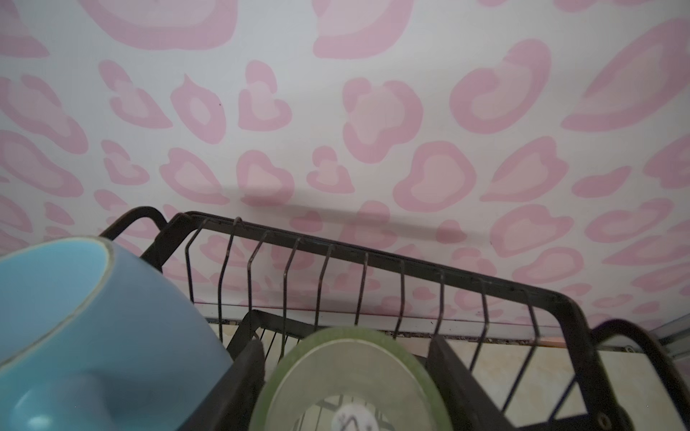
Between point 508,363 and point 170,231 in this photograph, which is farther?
point 508,363

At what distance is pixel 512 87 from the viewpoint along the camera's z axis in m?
0.16

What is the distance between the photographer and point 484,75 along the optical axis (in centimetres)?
15.9

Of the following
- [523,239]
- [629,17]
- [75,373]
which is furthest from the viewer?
[523,239]

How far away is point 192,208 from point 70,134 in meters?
0.11

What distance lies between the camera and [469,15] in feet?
0.46

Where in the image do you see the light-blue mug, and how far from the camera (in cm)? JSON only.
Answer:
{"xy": [93, 317], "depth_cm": 7.5}

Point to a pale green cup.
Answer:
(355, 391)

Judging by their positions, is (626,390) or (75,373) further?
(626,390)

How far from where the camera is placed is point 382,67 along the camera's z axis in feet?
0.53

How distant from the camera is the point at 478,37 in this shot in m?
0.15

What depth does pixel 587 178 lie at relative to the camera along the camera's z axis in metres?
0.20

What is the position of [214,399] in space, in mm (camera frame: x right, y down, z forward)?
(-35, 47, 66)

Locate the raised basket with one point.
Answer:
[373, 257]

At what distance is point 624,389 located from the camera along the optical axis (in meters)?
0.31

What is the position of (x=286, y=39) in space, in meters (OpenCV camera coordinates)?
(-0.036, -0.107, 0.155)

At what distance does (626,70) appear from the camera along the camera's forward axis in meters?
0.15

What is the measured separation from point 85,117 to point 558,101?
0.36 meters

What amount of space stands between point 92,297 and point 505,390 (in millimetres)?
422

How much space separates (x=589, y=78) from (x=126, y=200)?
41.5 centimetres
